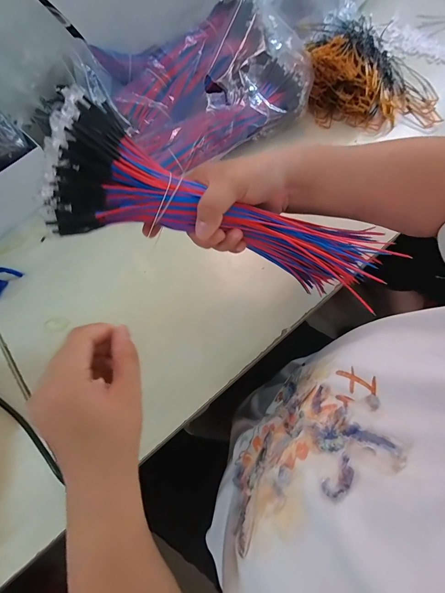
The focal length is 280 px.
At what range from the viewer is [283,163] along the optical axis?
9.59 inches

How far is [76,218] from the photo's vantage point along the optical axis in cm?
21.3

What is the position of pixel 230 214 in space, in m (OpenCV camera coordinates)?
(0.007, -0.074, 0.249)

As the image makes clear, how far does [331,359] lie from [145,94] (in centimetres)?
52.8

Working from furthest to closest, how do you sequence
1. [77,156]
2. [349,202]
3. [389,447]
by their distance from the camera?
[349,202]
[77,156]
[389,447]

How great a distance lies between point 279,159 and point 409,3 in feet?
2.901

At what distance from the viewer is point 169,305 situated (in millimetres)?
468

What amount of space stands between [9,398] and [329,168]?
44.6 cm

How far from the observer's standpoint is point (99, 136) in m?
0.200

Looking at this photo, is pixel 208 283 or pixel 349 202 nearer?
pixel 349 202

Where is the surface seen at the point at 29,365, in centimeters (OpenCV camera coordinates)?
(-25.5, 9.1, 36.4)

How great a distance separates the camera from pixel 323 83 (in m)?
0.500

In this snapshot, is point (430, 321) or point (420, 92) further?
point (420, 92)

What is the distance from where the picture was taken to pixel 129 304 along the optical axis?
0.446m

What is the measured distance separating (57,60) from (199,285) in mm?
437

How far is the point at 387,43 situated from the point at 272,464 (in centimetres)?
87.0

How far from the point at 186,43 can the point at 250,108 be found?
16.9 cm

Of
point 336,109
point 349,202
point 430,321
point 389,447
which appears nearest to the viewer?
point 389,447

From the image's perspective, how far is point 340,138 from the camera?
1.659 ft

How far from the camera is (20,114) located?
0.446 meters

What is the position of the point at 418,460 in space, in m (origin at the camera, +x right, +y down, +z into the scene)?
(0.115, 0.096, 0.162)

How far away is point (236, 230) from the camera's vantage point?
0.253 m
